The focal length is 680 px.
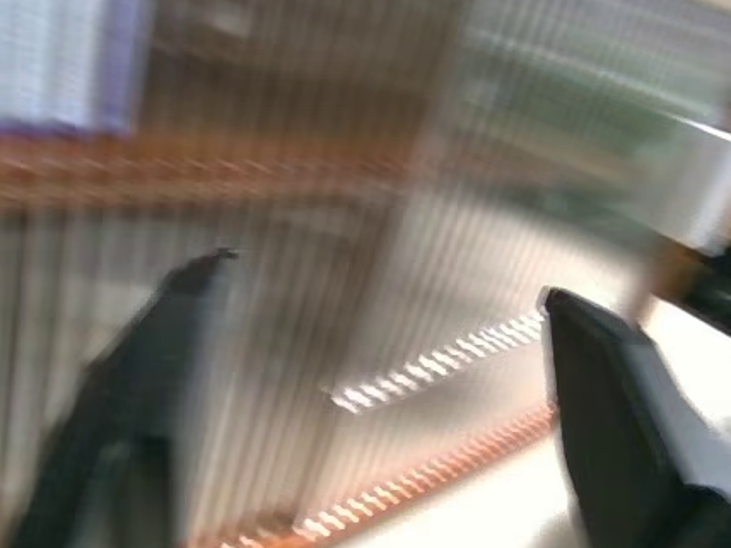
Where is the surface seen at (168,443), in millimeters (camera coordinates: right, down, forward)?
(-23, 20, 78)

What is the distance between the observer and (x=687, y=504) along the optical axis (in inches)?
3.15

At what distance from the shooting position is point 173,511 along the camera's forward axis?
83mm

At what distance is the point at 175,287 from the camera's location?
0.10 m

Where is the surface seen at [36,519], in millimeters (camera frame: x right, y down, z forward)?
(-34, 25, 69)

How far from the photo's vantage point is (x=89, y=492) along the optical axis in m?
0.07

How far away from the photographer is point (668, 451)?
0.265 feet

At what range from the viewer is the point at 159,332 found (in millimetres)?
87

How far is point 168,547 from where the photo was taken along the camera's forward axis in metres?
0.09

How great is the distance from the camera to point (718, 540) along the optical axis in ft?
0.26

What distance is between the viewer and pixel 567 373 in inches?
4.19

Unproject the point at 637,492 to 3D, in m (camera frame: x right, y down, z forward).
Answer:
(0.034, 0.027, 0.085)
